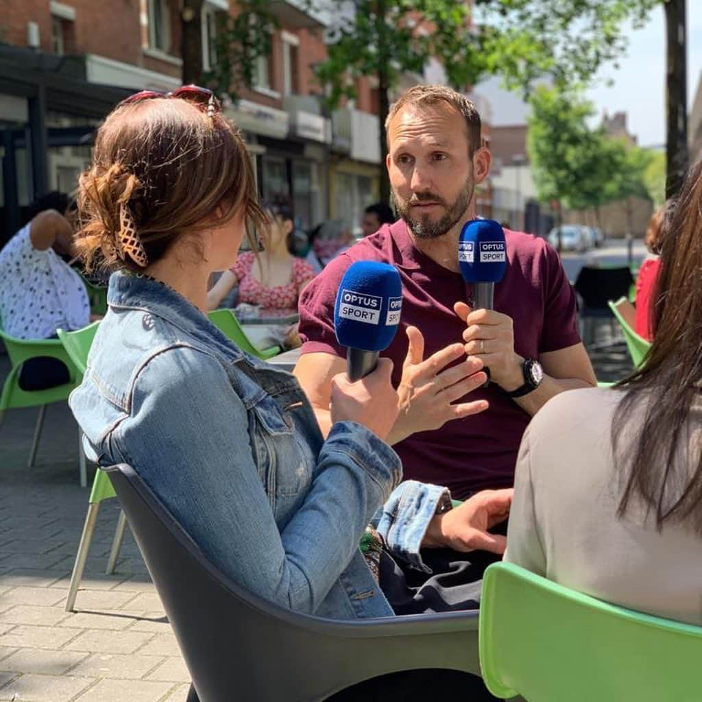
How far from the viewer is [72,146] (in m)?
15.2

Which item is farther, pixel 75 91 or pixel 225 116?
pixel 75 91

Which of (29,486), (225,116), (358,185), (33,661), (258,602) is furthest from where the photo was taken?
(358,185)

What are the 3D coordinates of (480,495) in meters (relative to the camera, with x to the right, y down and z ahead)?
(0.28, 0.32, 2.41)

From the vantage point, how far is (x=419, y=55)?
14492 millimetres

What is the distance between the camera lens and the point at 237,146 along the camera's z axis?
1858 millimetres

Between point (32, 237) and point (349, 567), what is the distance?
207 inches

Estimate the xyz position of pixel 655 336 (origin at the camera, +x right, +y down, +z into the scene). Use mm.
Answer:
(413, -20, 1491)

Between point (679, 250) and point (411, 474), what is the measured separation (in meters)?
1.52

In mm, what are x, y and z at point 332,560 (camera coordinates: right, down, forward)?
(-30, 341, 1786)

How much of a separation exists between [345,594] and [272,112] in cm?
2236

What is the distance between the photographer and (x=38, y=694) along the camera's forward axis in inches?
135

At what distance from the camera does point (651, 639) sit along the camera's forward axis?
53.4 inches

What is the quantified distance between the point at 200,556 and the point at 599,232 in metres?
72.7

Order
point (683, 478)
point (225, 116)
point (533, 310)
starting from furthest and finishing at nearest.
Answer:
1. point (533, 310)
2. point (225, 116)
3. point (683, 478)

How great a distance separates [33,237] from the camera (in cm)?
672

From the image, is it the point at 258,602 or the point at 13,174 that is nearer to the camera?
the point at 258,602

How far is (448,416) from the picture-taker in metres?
2.14

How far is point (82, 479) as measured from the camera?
609 centimetres

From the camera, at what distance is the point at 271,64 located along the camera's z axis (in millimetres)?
26453

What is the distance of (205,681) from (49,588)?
9.55 feet

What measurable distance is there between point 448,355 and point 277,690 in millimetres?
676
